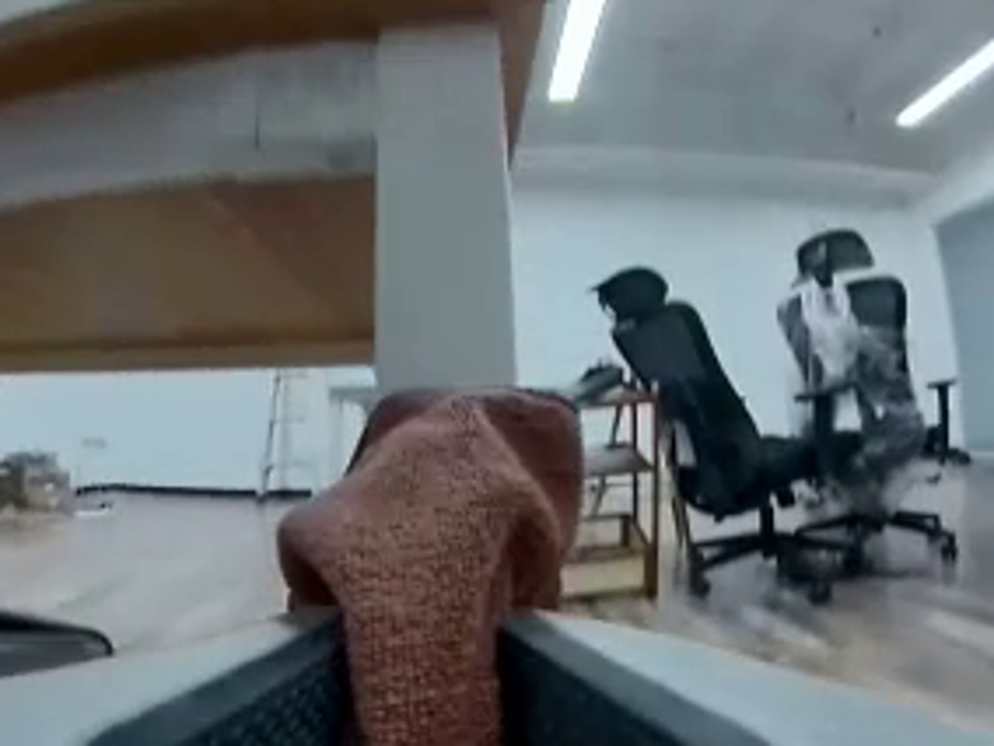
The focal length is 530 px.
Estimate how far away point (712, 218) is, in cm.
438.2
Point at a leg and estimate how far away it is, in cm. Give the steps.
Location: (446, 232)
Edge pixels: (376, 208), (509, 208)
Apparent span = 509 - 376 = 133 px
Actual span ≈ 5.0 cm
Distance from the camera = focal length * actual span / apparent span = 530 * 5.0 / 133 = 19.9 cm
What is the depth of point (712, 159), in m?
4.091
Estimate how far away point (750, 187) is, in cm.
444.6
